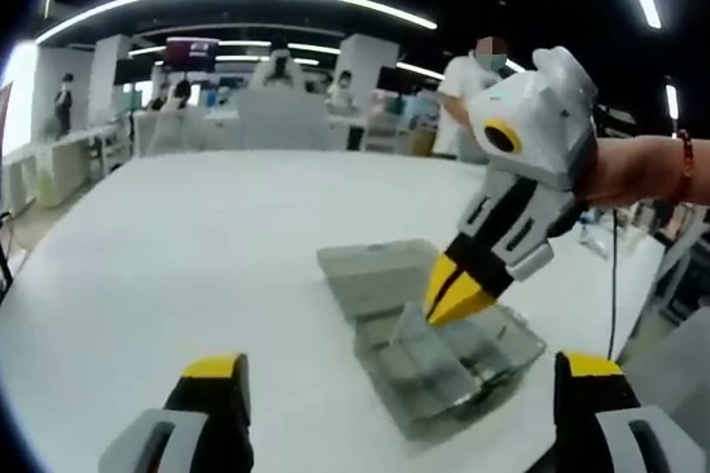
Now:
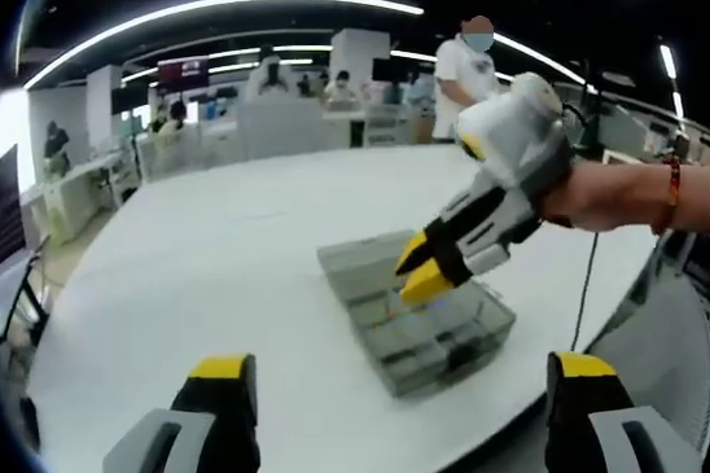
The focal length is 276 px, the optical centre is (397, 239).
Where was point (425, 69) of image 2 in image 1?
[429, 85]
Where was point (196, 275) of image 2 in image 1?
[172, 263]
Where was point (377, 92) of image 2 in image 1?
[380, 101]
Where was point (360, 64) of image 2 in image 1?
[366, 71]
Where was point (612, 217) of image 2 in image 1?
moved
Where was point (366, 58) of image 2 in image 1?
[372, 66]
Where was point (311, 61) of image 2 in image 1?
[317, 63]
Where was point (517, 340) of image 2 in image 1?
[536, 371]
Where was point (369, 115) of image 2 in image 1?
[370, 123]
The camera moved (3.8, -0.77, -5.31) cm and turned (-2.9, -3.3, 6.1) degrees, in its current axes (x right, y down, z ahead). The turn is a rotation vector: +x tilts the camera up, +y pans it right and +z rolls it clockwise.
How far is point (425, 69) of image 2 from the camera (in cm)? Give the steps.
Match in image 1: (429, 85)
Lens distortion: too large to triangulate
Depth by eye ≈ 406.4 cm
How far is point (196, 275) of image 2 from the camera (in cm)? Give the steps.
Match in image 1: (172, 263)
Lens distortion: too large to triangulate
Depth by eye ≈ 37.9 cm
